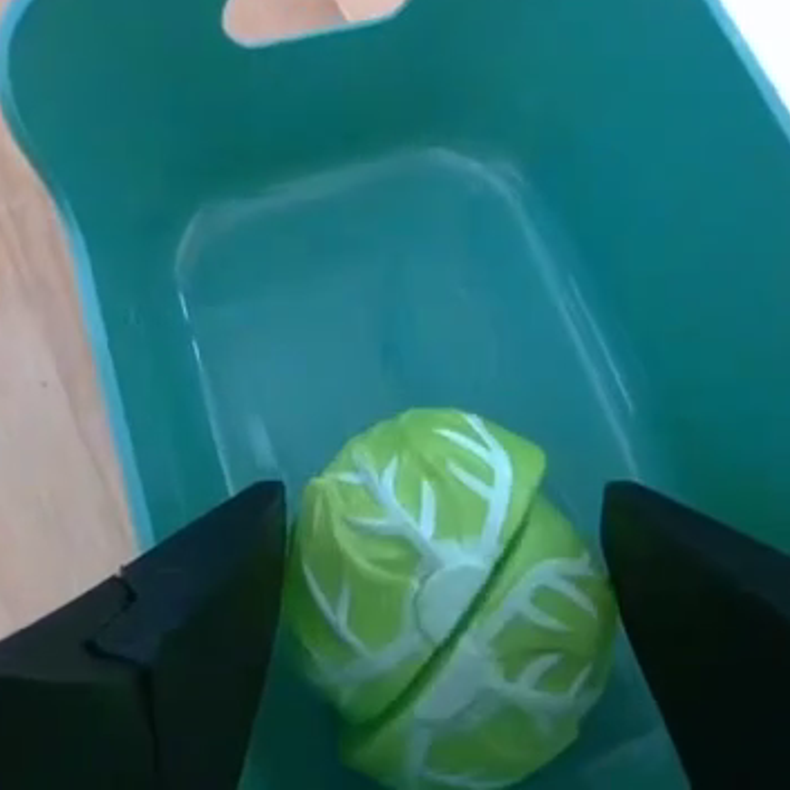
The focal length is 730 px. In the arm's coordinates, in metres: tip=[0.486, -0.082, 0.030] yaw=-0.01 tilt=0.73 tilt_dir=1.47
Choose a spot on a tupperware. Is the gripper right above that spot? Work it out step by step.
Tupperware: pixel (782, 276)
Spot straight below the gripper: (451, 520)
Offset right in the image ≈ 0.048 m
Offset up in the image ≈ 0.032 m
Image right, in the arm's axes = (cos(yaw), sin(yaw)) = (cos(-0.01), sin(-0.01)) = (1.000, -0.010)
Image up, in the arm's axes = (-sin(yaw), cos(yaw)) = (0.010, 1.000)
Move = offset right · image right + offset up · image up = 0.048 · (1.000, -0.010) + 0.032 · (0.010, 1.000) = (0.048, 0.032) m
Goal = tip + move = (0.486, -0.082) + (0.048, 0.032) = (0.534, -0.050) m
Length of the move = √(0.048² + 0.032²) = 0.058 m
Lined up (within 0.02 m)? 0.058 ≥ 0.02, so no
